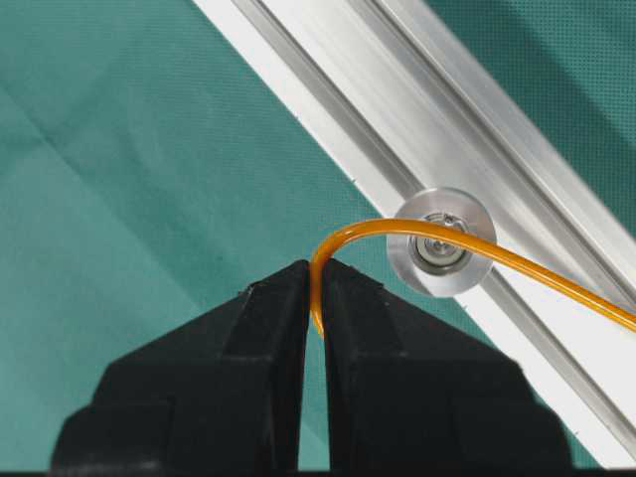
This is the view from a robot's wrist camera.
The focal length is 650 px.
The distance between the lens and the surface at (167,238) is 27.2 centimeters.
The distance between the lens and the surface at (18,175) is 27.6 centimeters.
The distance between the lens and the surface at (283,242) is 26.2 centimeters.
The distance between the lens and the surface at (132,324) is 28.6 centimeters.
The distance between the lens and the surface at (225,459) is 6.6 centimeters.
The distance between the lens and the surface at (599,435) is 22.0 centimeters.
